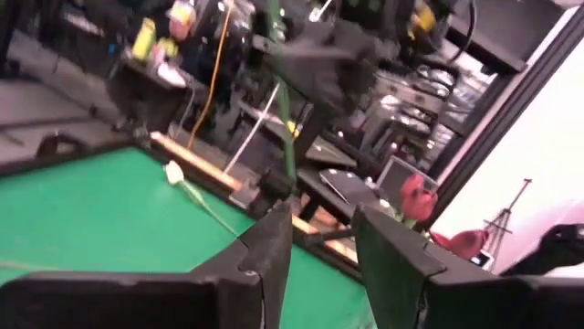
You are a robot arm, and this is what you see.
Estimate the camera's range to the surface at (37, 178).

Approximately 48.0 cm.

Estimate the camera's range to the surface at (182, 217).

Approximately 60.5 cm.

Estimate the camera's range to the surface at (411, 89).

Approximately 21.5 cm.

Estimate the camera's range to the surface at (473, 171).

Approximately 67.8 cm.

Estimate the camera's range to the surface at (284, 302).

Approximately 54.6 cm.

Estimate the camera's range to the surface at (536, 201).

Approximately 315.2 cm.

